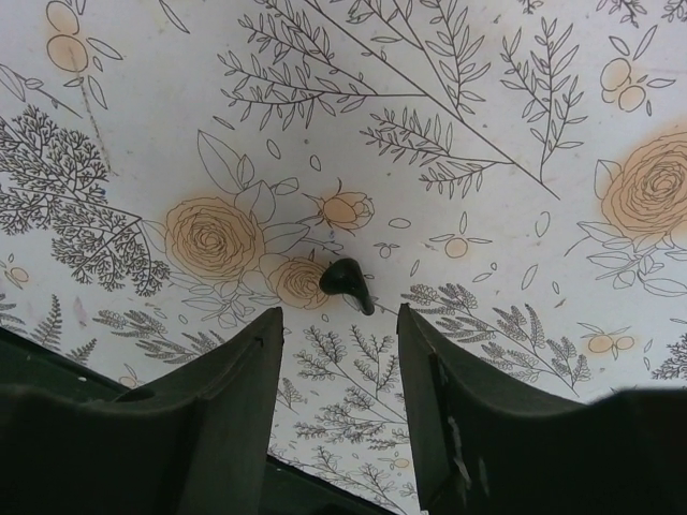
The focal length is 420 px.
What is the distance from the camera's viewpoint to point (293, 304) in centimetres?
18.6

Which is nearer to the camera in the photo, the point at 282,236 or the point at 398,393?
the point at 282,236

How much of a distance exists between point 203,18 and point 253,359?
4.10 inches

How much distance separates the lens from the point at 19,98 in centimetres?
14.2

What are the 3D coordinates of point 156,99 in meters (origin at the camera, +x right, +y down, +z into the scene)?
(-0.063, -0.055, 0.141)

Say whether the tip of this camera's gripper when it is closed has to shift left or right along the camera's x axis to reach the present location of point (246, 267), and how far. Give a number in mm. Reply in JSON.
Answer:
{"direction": "left", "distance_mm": 39}

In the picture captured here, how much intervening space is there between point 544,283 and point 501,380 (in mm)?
109

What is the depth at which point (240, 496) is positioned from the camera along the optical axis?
8.8cm

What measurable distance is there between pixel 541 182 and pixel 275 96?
9.9cm

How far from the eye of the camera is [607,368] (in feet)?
0.665

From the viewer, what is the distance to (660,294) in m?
0.178

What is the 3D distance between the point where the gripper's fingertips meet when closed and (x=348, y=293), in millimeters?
27

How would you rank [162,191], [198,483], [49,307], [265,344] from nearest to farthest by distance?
[198,483] → [265,344] → [162,191] → [49,307]

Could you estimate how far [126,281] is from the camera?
18.3 centimetres

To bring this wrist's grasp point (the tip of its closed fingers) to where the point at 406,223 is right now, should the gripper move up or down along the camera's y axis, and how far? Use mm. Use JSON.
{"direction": "up", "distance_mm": 34}

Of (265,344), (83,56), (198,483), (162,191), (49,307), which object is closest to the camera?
(198,483)

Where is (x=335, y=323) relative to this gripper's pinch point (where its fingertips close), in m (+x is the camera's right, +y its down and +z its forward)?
(-0.002, 0.009, 0.043)

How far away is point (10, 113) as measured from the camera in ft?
0.476

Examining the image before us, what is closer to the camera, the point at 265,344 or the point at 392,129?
the point at 265,344

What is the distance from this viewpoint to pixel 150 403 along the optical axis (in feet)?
0.212

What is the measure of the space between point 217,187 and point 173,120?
0.089 feet

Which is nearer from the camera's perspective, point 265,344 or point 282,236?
point 265,344

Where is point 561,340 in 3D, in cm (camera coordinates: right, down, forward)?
(10.1, 3.6, 19.4)

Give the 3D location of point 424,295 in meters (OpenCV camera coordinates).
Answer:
(0.035, 0.014, 0.182)

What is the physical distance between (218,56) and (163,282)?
0.097 m

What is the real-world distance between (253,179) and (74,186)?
0.070 metres

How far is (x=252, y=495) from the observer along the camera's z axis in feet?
0.324
